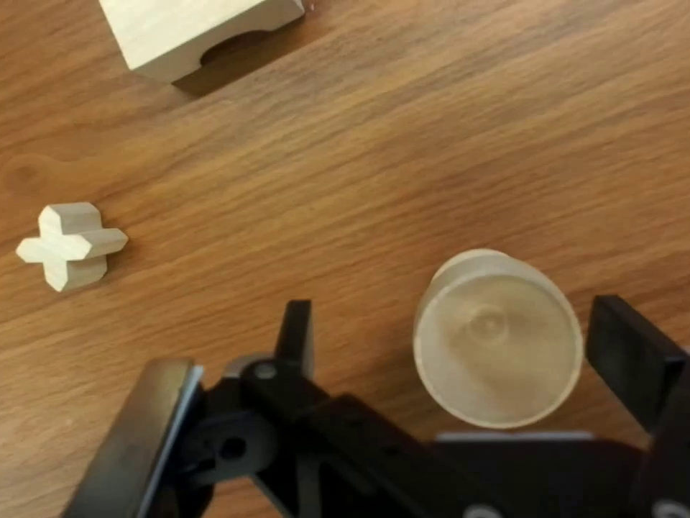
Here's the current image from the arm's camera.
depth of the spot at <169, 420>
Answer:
98 millimetres
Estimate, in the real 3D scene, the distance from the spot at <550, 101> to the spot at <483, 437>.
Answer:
133 millimetres
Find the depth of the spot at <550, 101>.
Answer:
184 millimetres
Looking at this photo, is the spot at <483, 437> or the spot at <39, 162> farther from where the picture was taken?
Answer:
the spot at <39, 162>
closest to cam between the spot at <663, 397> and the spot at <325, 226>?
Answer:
the spot at <663, 397>
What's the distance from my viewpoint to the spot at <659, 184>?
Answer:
181 millimetres
